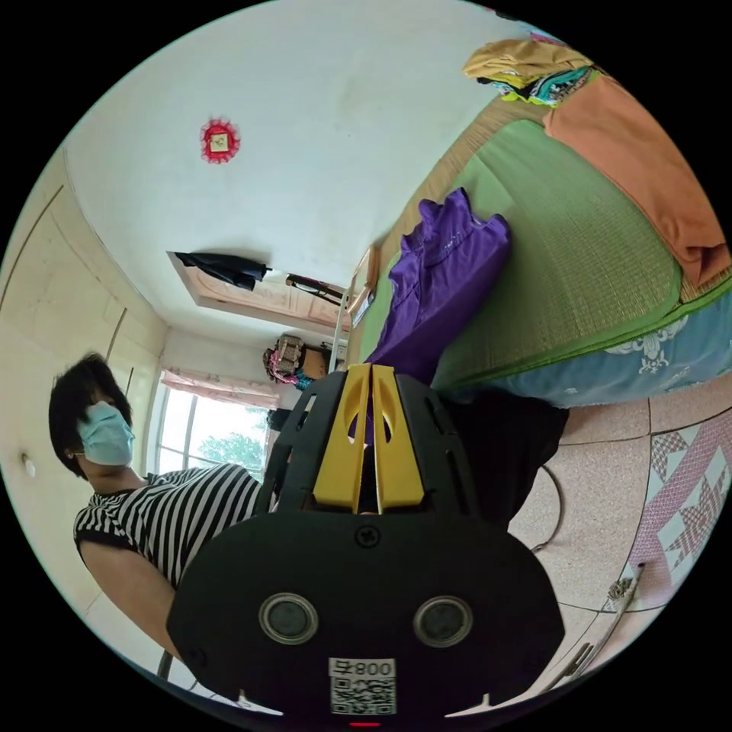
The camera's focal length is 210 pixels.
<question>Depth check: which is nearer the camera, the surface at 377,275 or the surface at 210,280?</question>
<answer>surface at 377,275</answer>
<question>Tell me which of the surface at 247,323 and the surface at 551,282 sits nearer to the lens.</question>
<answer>surface at 551,282</answer>
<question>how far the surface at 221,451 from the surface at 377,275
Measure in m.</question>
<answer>3.84</answer>
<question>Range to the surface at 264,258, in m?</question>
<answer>1.47</answer>
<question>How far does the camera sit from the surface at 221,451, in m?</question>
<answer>3.11</answer>
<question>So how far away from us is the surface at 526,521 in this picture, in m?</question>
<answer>0.63</answer>
